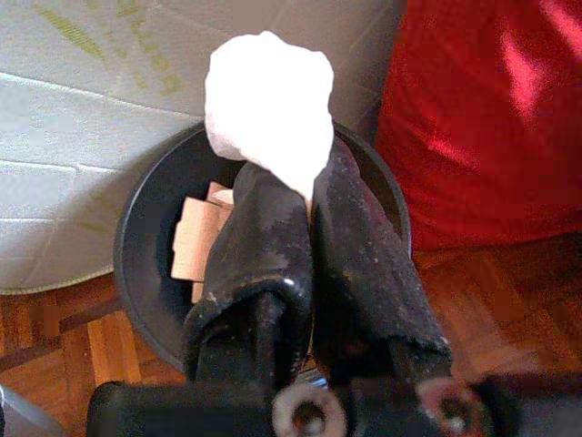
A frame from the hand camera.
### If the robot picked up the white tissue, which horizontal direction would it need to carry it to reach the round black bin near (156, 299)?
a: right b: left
b

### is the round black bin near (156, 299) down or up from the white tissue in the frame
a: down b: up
a

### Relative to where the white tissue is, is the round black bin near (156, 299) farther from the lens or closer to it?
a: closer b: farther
b

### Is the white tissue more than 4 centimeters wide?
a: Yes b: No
b

